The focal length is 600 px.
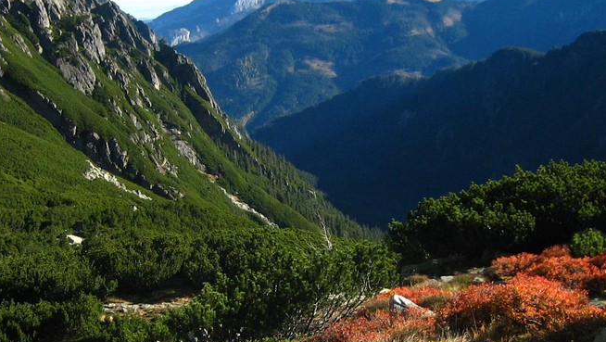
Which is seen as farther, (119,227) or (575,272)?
(119,227)

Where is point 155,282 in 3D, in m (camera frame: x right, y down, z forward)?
(-7.93, 5.93, 31.79)

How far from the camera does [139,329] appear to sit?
61.8 feet

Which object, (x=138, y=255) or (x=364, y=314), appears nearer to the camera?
(x=364, y=314)

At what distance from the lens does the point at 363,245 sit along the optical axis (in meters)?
19.1

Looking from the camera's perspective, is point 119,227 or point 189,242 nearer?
point 189,242

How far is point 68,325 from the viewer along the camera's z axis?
849 inches

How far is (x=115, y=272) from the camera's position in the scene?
30.6m

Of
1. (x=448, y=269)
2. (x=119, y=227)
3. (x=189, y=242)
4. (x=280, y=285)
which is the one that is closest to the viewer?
(x=280, y=285)

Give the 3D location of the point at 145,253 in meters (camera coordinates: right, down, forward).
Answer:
(-8.71, 4.52, 32.58)

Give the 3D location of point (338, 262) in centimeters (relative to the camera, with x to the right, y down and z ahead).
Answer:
(93, 246, 1639)

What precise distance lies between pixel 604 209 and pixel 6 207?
7232 cm

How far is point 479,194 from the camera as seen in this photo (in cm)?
2730

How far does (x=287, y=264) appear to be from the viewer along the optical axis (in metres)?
16.6

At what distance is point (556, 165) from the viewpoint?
27829 millimetres

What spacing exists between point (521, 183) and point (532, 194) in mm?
1366

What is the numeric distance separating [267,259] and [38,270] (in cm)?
1339

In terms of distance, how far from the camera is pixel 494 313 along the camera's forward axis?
12.0 meters

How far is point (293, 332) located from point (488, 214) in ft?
36.8

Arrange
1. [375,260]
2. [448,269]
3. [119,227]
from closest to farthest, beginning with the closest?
1. [375,260]
2. [448,269]
3. [119,227]

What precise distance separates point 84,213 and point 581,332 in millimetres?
75965

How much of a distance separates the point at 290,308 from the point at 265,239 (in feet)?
74.5

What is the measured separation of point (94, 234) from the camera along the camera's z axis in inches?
2310
